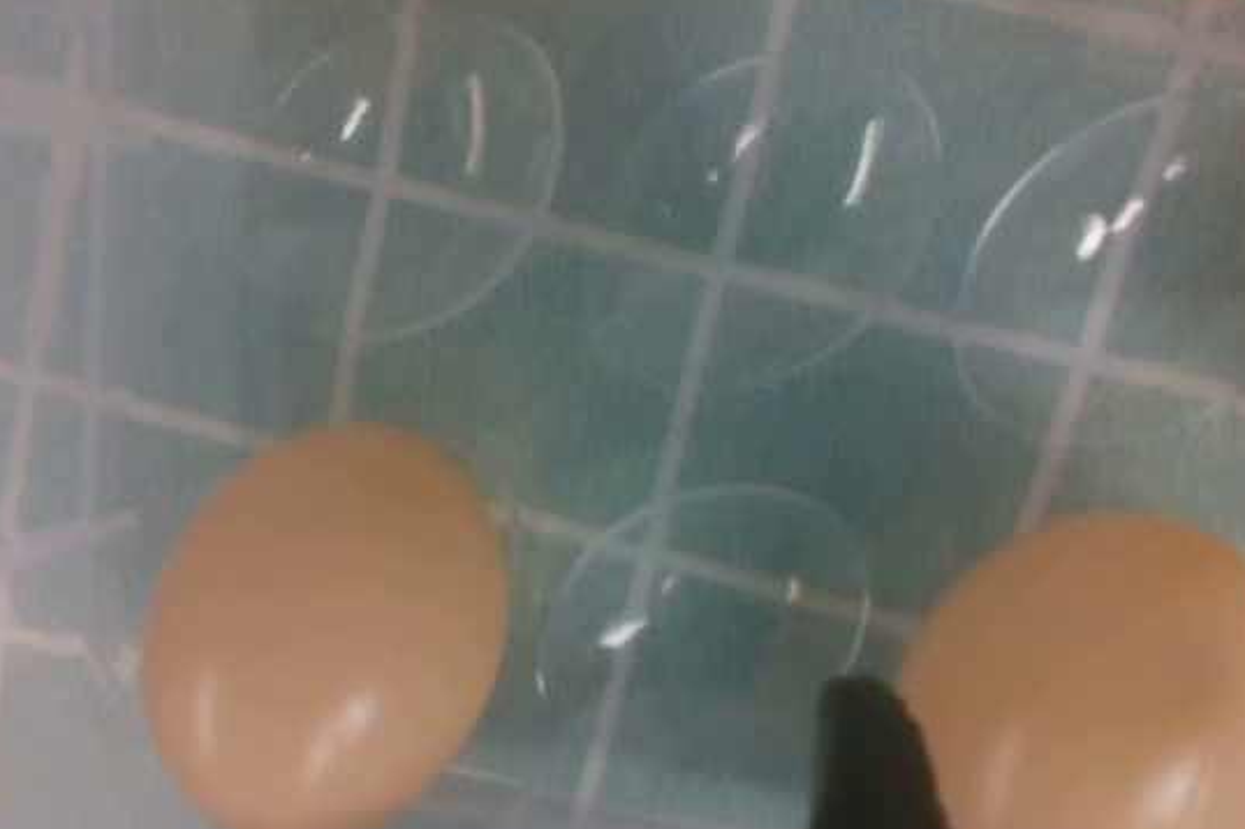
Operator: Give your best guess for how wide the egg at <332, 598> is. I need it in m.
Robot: 0.051 m
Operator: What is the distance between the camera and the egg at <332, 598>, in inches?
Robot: 6.6 in
